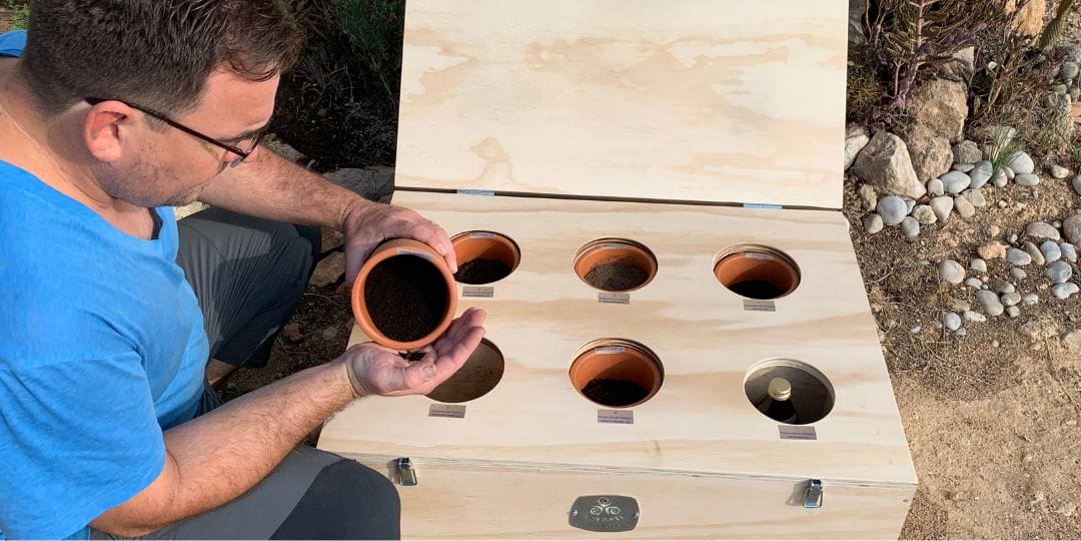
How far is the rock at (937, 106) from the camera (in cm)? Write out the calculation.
Edge pixels: (950, 80), (950, 142)
Real size ≈ 22.8 cm
Apparent size = 142 - 80 = 62 px
Focal length ≈ 880 px
Depth = focal length * real size / apparent size = 880 * 22.8 / 62 = 323.6 cm
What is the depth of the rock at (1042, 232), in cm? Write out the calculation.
Edge pixels: (1024, 230), (1060, 234)
Real size ≈ 12.3 cm
Apparent size = sqrt((1060 - 1024)^2 + (234 - 230)^2) = 36 px
Depth = focal length * real size / apparent size = 880 * 12.3 / 36 = 300.7 cm
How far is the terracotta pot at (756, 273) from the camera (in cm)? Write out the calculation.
Edge pixels: (713, 273), (800, 273)
Real size ≈ 21.8 cm
Apparent size = 800 - 713 = 87 px
Depth = focal length * real size / apparent size = 880 * 21.8 / 87 = 220.5 cm
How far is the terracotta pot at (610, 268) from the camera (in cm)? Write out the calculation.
Edge pixels: (572, 265), (658, 265)
Real size ≈ 21.3 cm
Apparent size = 658 - 572 = 86 px
Depth = focal length * real size / apparent size = 880 * 21.3 / 86 = 218.0 cm
